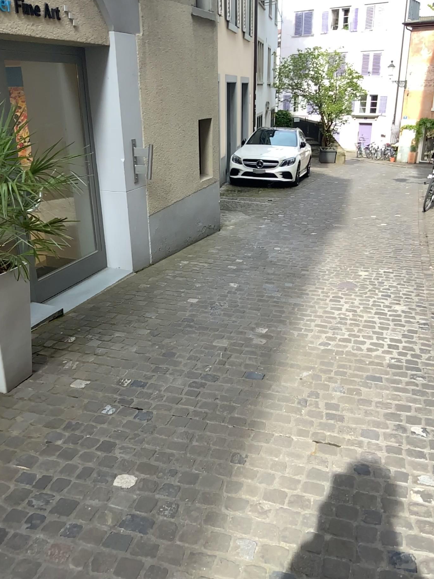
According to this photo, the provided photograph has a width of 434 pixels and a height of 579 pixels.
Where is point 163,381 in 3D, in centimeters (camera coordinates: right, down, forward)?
(-32, 55, 306)

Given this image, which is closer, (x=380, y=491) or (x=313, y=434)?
(x=380, y=491)

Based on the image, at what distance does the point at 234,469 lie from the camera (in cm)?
230

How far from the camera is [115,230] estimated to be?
4900 millimetres

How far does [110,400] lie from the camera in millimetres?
2843

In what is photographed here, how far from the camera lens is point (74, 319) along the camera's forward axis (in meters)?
3.99

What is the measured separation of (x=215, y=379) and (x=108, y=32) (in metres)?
3.05

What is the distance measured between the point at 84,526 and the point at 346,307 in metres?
2.93

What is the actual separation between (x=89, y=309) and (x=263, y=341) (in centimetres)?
150

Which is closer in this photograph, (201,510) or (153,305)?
(201,510)

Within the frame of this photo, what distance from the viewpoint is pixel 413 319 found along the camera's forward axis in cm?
405

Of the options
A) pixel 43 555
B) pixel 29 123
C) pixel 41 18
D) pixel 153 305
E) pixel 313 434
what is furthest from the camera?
pixel 29 123

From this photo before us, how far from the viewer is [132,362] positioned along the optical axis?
3288mm

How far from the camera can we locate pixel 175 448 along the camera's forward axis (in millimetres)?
2447

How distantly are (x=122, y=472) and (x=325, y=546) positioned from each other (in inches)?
36.1

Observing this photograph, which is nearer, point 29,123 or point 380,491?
point 380,491

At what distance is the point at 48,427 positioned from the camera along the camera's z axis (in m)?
2.58

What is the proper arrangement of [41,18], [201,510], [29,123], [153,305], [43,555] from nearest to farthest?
[43,555] < [201,510] < [41,18] < [153,305] < [29,123]

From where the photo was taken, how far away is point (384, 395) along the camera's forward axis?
2.93 meters

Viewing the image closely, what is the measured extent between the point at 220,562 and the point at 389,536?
2.16 ft

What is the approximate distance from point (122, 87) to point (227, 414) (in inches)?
127

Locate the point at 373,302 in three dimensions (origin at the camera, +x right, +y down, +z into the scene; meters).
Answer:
(1.35, 0.11, 4.40)

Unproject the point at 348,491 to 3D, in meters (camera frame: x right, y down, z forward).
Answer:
(0.56, 0.86, 2.17)
